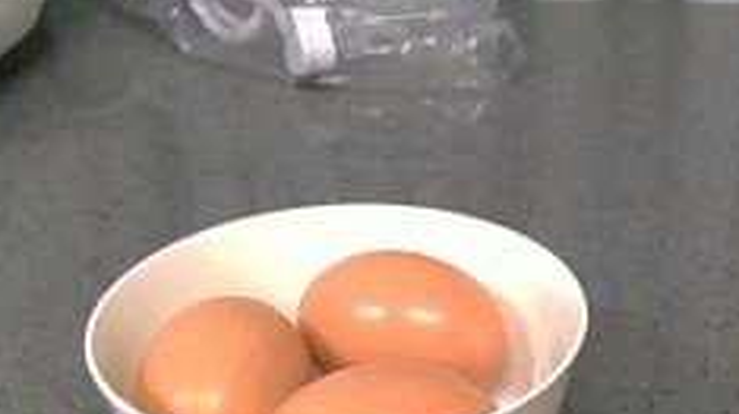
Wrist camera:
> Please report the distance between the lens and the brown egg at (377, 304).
about 329 mm
